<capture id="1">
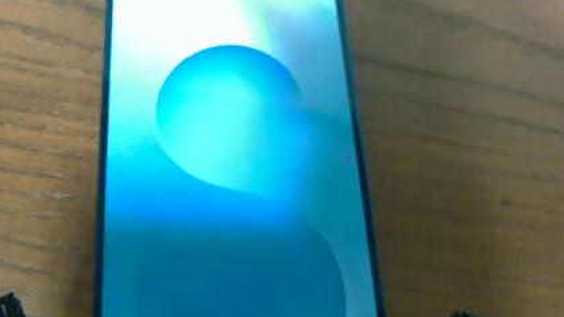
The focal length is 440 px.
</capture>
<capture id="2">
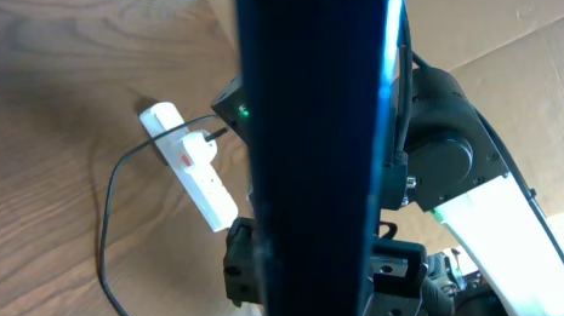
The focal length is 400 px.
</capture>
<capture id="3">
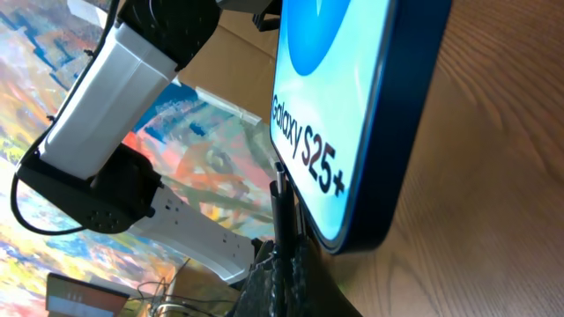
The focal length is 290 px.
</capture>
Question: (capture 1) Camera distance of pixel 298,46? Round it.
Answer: 13 centimetres

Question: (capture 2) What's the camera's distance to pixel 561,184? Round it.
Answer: 79 centimetres

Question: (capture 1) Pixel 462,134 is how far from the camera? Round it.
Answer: 15 centimetres

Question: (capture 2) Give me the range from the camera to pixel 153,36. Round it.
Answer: 69 centimetres

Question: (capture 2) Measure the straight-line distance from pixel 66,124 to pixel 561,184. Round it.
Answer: 91 centimetres

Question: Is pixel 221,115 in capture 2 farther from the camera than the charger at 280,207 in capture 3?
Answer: yes

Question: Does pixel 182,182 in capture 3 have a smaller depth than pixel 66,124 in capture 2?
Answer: no

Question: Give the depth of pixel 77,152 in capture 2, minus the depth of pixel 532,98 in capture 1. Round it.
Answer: 30 centimetres

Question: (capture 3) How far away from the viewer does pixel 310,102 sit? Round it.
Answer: 6 centimetres

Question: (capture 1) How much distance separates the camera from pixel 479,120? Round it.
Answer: 15 centimetres

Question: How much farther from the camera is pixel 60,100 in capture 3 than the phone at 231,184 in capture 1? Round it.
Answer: 78 centimetres

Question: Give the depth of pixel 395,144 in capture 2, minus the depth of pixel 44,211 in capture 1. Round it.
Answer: 9 centimetres

